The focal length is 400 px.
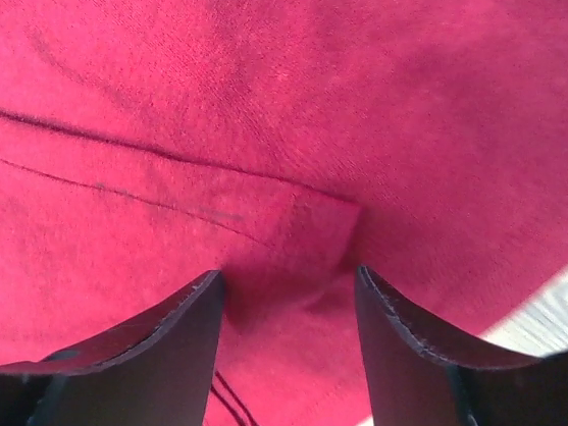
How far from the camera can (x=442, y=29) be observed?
4.53 inches

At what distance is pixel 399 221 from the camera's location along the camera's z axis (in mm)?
144

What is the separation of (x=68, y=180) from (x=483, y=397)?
166 millimetres

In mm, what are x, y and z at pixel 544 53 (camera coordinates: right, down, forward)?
(75, -46, 112)

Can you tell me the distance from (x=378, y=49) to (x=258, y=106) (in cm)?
4.2

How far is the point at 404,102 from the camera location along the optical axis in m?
0.126

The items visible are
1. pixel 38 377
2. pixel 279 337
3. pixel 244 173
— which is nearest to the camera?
pixel 38 377

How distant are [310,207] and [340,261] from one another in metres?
0.026

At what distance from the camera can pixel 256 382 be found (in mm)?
196

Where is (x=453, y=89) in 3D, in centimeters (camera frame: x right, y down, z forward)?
(5.2, -3.8, 12.2)

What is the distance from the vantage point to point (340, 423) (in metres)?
0.199

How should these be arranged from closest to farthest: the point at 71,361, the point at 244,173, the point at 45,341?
1. the point at 71,361
2. the point at 244,173
3. the point at 45,341

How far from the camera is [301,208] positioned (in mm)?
149

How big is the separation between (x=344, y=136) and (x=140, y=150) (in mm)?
76

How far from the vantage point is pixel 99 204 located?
0.167 m

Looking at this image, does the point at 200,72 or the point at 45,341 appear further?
the point at 45,341

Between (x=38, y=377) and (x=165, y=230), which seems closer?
(x=38, y=377)

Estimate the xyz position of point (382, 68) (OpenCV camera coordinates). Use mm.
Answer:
(30, -44, 123)

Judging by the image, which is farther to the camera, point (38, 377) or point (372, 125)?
point (372, 125)

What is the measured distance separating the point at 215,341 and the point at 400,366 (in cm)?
7.4

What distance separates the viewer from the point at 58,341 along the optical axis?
0.211 metres

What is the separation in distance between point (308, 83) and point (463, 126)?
51 mm

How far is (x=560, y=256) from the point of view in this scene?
138 mm
